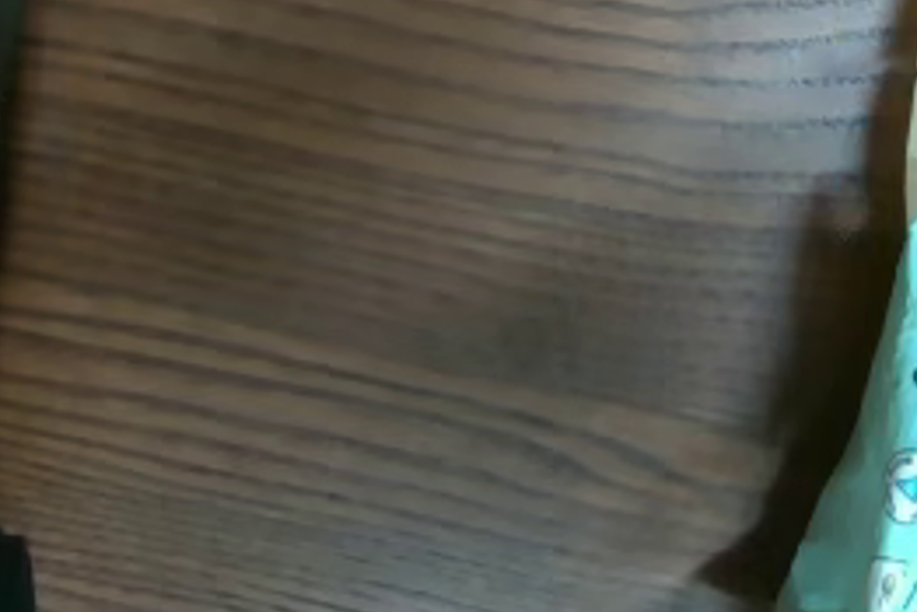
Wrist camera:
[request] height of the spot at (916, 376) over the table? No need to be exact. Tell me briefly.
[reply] Its height is 0.05 m.
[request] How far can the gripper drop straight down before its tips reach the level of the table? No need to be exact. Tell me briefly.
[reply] The drop is 0.14 m.
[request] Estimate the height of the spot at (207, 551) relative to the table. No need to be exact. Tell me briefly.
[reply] It's 0.00 m up.
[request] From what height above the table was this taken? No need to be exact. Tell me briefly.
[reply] The camera is at 0.23 m.
